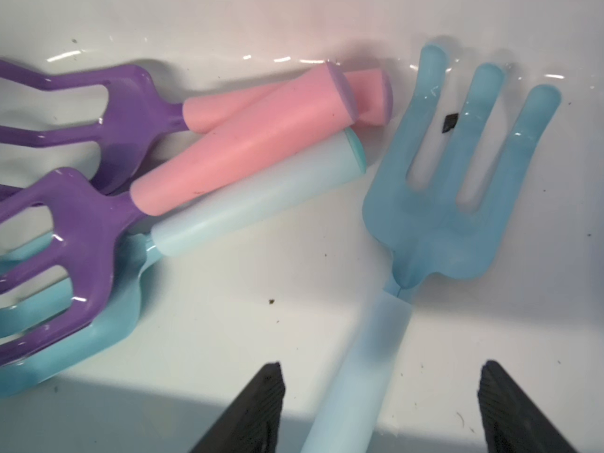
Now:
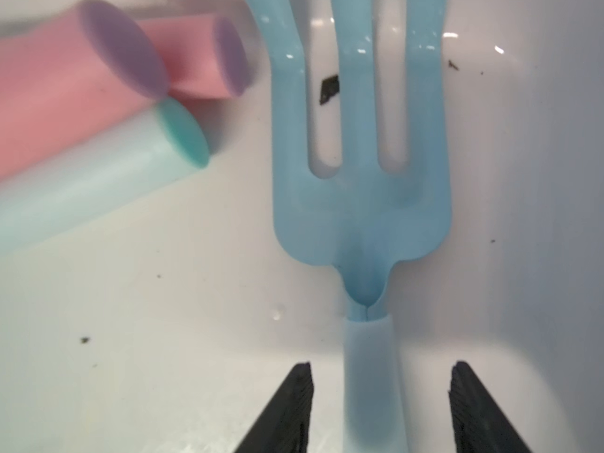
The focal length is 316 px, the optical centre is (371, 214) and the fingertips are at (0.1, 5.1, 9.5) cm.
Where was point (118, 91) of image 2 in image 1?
[341, 116]
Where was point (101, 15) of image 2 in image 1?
[335, 69]
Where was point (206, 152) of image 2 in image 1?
[365, 163]
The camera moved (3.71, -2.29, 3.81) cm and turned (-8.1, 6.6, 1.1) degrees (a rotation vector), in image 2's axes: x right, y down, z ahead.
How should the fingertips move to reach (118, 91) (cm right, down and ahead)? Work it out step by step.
Match in image 1: (341, 116)
Lens distortion: small
Corrected for the turn = (341, 116) rotated by (8.1, -6.6, -1.1) degrees = (298, 63)
Shift in x = 298 − 118 = 180 px
Pixels from centre = 298 − 371 = -73 px
Depth = (focal length × move right − pixels from centre × move ahead) ÷ shift = (316 × 3.71 − (-73) × 3.81) ÷ 180 = (1172.36 − (-278.13)) ÷ 180 = 1450.49 ÷ 180 = 8.1 cm
Right of the camera ≈ -6.5 cm
Down from the camera ≈ -2.9 cm
Offset = (right, down, depth) − fingertips = (-6.5, -2.9, 8.1) − (0.1, 5.1, 9.5) = (-6.6, -8.0, -1.4) cm
Between the fingers? no
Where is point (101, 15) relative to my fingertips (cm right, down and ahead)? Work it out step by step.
Match in image 1: (335, 69)
Lens distortion: small
Corrected for the turn = (335, 69) rotated by (8.1, -6.6, -1.1) degrees = (289, 8)
Shift in x = 289 − 101 = 188 px
Pixels from centre = 289 − 371 = -82 px
Depth = (focal length × move right − pixels from centre × move ahead) ÷ shift = (316 × 3.71 − (-82) × 3.81) ÷ 188 = (1172.36 − (-312.42)) ÷ 188 = 1484.78 ÷ 188 = 7.9 cm
Right of the camera ≈ -6.8 cm
Down from the camera ≈ -4.6 cm
Offset = (right, down, depth) − fingertips = (-6.8, -4.6, 7.9) − (0.1, 5.1, 9.5) = (-6.9, -9.7, -1.6) cm
Between the fingers? no
